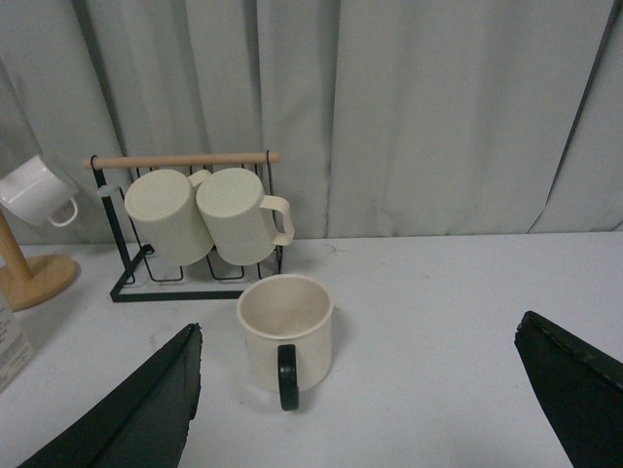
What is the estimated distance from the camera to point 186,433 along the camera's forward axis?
92mm

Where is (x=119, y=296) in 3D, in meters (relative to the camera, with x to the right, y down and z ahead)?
(-0.256, 0.077, 0.512)

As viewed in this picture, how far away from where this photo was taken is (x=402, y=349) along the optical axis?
0.43 m

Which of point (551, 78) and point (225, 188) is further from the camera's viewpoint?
point (551, 78)

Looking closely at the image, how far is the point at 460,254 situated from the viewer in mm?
595

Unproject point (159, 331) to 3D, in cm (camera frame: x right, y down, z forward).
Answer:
(-18.5, 11.3, 46.7)

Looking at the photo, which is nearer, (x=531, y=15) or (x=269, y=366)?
(x=269, y=366)

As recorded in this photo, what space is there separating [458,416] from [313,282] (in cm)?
18.7

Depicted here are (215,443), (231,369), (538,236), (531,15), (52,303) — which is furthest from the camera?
(538,236)

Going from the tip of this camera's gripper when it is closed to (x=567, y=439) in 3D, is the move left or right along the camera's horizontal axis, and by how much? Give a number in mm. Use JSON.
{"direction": "right", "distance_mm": 46}

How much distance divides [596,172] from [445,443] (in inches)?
18.00

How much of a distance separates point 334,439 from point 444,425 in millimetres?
102

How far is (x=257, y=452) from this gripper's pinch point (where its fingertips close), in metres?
0.29

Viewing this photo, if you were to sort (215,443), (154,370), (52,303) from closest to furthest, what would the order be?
1. (154,370)
2. (215,443)
3. (52,303)

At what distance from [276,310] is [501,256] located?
1.200 feet

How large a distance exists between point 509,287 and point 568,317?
0.08 m

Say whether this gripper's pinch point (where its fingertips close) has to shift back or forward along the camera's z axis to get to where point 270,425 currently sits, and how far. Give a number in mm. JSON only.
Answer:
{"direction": "forward", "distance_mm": 258}

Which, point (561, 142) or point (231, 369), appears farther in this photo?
point (561, 142)

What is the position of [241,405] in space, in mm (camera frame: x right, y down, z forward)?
(-69, 163, 379)

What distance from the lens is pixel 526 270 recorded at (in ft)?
1.83

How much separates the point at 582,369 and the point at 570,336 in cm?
1.0

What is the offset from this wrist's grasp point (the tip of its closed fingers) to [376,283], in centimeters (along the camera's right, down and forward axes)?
(8.1, 3.9, 43.9)

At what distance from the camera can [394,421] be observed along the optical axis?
359 mm

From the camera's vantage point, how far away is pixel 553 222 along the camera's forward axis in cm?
62.0

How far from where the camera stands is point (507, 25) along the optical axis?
45.5 cm

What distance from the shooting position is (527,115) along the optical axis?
0.51 meters

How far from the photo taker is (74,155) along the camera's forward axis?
53.9 cm
